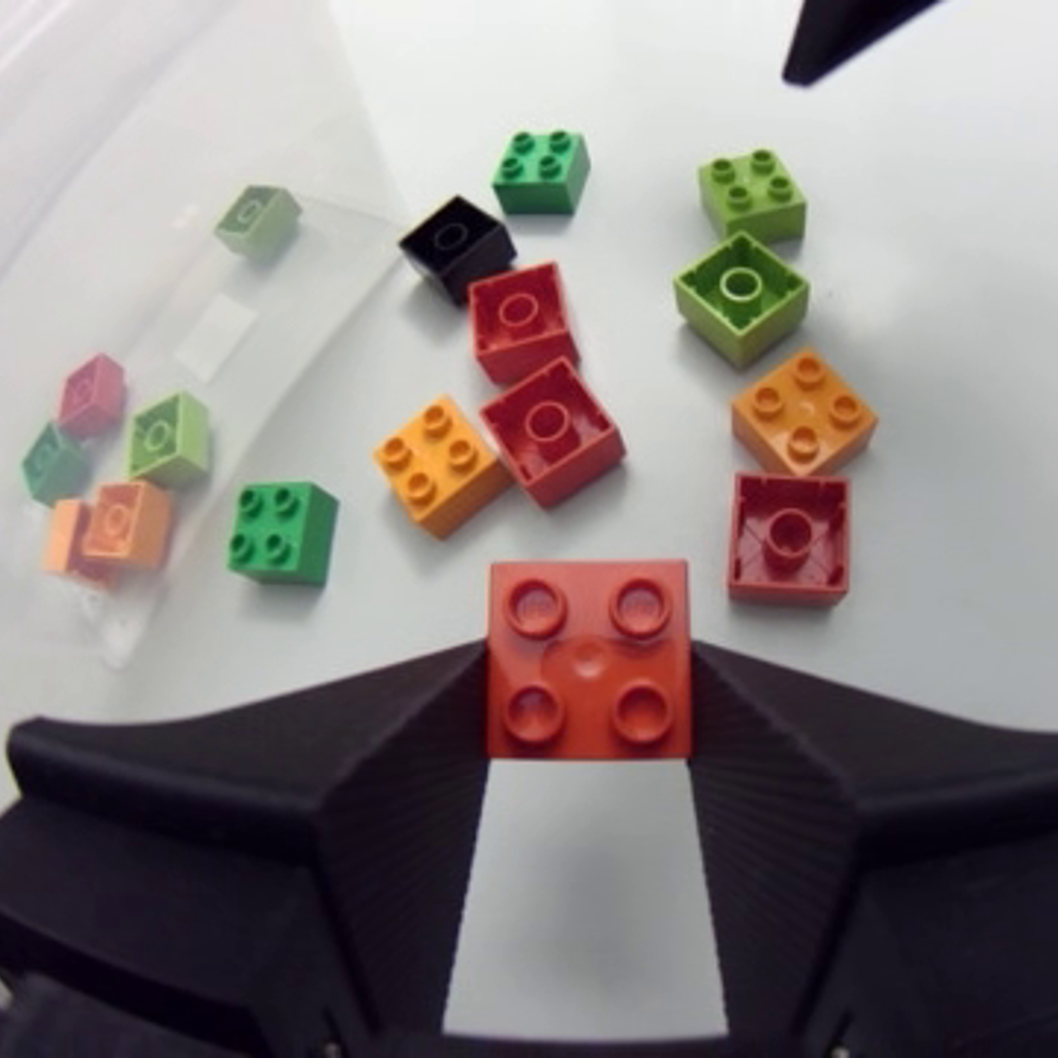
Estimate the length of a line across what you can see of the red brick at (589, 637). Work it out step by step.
Physical size ≈ 3.1 cm
Edges: (589, 562), (589, 759)
Size in the image = 759 - 562 = 197 px
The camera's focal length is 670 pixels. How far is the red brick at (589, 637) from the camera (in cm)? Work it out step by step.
Distance = focal length · physical size / size in the image = 670 · 3.1 / 197 = 10.5 cm
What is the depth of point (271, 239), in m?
0.201
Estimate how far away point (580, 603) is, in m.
0.103
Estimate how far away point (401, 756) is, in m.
0.059
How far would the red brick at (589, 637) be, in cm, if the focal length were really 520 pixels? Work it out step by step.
Distance = focal length · physical size / size in the image = 520 · 3.1 / 197 = 8.2 cm
